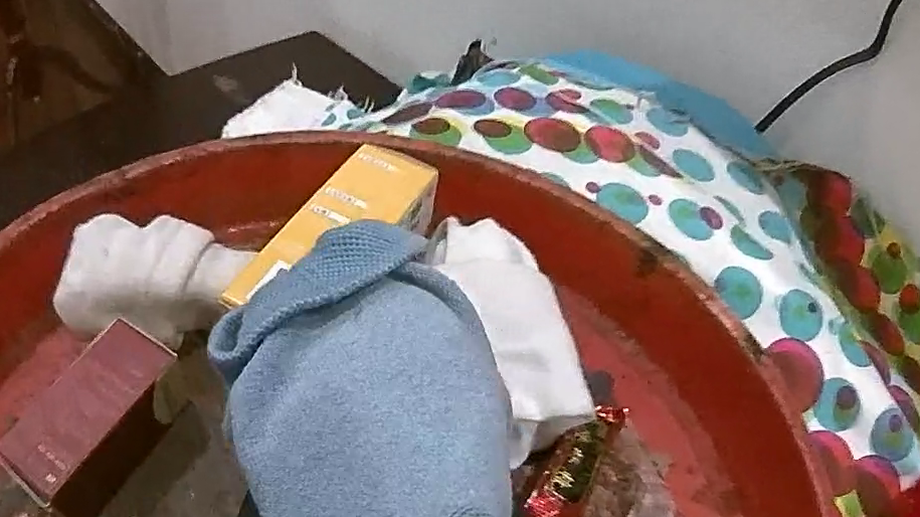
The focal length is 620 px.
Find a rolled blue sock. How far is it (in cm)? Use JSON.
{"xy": [365, 429], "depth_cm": 9.4}
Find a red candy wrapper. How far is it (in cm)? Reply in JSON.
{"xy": [571, 475], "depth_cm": 18.1}
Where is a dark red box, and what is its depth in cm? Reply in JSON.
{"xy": [94, 429], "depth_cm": 16.4}
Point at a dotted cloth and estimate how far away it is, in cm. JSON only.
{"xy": [687, 208], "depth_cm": 25.8}
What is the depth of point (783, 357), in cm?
23.2
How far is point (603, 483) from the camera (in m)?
0.20
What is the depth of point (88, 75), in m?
1.24
